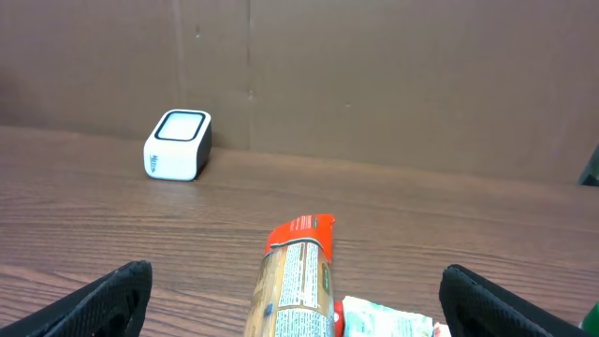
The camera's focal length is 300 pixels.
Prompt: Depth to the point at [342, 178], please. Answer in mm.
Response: 554 mm

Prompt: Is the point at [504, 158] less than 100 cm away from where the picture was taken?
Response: yep

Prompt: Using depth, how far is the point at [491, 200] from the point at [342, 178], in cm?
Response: 25.6 cm

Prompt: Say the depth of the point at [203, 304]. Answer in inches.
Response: 11.6 in

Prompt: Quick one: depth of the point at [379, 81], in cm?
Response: 55.4 cm

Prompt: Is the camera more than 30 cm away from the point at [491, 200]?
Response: yep

